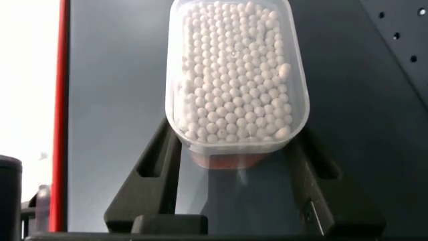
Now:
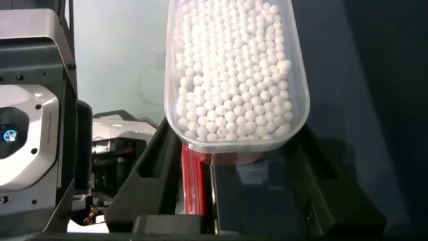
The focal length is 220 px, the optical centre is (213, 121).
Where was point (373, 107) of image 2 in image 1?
hidden
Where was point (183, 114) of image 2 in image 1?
moved
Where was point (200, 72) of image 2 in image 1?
moved
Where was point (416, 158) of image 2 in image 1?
[274, 201]
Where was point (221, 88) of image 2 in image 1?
moved
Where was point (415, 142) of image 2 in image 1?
[274, 183]
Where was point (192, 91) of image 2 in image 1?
moved
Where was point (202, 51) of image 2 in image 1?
moved
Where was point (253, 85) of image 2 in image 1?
moved
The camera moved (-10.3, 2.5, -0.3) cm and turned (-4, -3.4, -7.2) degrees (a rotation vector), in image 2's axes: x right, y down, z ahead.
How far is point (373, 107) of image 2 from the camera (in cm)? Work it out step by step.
Match in image 1: hidden, so can't triangulate
Estimated depth: about 17.4 cm
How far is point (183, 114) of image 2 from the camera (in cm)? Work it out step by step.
Match in image 1: it moved, so can't triangulate
Estimated depth: about 9.5 cm
